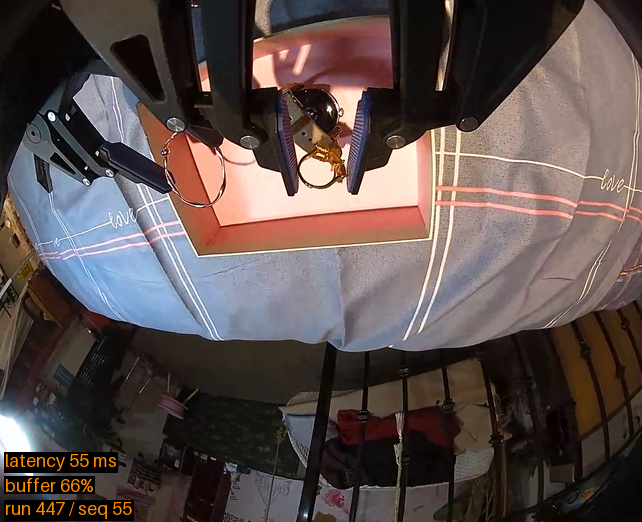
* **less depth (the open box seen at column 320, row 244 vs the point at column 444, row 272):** The open box seen at column 320, row 244
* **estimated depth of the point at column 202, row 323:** 34cm
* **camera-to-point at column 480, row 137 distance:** 15cm
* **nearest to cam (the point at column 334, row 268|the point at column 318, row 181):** The point at column 318, row 181
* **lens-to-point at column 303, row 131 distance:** 12cm
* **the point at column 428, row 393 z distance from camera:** 85cm
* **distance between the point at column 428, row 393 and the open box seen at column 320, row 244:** 102cm
